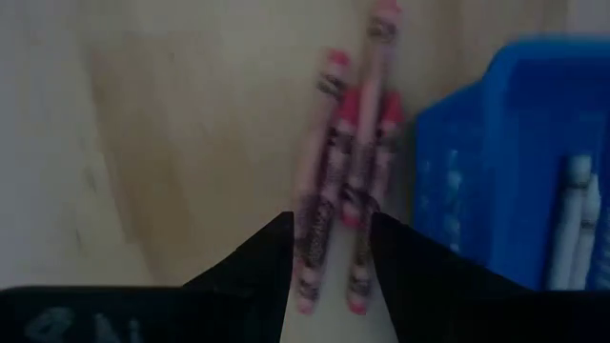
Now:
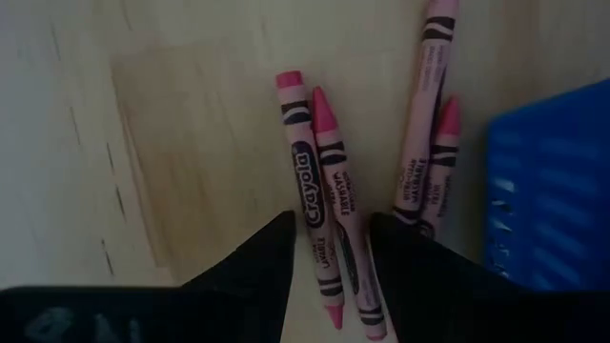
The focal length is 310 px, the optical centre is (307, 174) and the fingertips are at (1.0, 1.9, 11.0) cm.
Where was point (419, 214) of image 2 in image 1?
[367, 192]
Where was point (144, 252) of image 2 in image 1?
[114, 228]
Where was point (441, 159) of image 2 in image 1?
[384, 143]
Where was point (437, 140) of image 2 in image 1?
[381, 127]
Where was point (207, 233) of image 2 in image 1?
[177, 211]
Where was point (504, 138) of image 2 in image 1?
[431, 126]
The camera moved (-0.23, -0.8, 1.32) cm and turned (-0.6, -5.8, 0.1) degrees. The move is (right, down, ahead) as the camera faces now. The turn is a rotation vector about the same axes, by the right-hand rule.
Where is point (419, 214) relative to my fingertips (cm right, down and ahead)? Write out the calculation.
Same point in image 1: (367, 192)
Lens distortion: small
With the camera's turn undone = (367, 192) rotated by (0.6, 5.8, -0.1) degrees = (400, 189)
Parallax in y = 189 - 214 = -25 px
Pixels from centre = 189 - 174 = 15 px
Depth = (focal length * move down - pixels from centre * move ahead) / parallax = (310 * (-0.8) - 15 * 1.32) / (-25) = (-248 - 19.8) / (-25) = -267.8 / (-25) = 10.7 cm
Right of the camera = (x - centre x) * depth / focal length = (419 - 307) * 10.7 / 310 = 3.9 cm
Down from the camera = (y - centre y) * depth / focal length = (214 - 174) * 10.7 / 310 = 1.4 cm
From the fingertips = (right, down, depth) - fingertips = (3.9, 1.4, 10.7) - (1.0, 1.9, 11.0) = (2.9, -0.5, -0.3) cm
Between the fingers? maybe
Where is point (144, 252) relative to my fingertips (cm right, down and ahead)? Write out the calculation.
Same point in image 1: (114, 228)
Lens distortion: small
With the camera's turn undone = (114, 228) rotated by (0.6, 5.8, -0.1) degrees = (155, 222)
Parallax in y = 222 - 252 = -30 px
Pixels from centre = 222 - 174 = 48 px
Depth = (focal length * move down - pixels from centre * move ahead) / parallax = (310 * (-0.8) - 48 * 1.32) / (-30) = (-248 - 63.36) / (-30) = -311.36 / (-30) = 10.4 cm
Right of the camera = (x - centre x) * depth / focal length = (144 - 307) * 10.4 / 310 = -5.5 cm
Down from the camera = (y - centre y) * depth / focal length = (252 - 174) * 10.4 / 310 = 2.6 cm
From the fingertips = (right, down, depth) - fingertips = (-5.5, 2.6, 10.4) - (1.0, 1.9, 11.0) = (-6.5, 0.7, -0.6) cm
Between the fingers? no
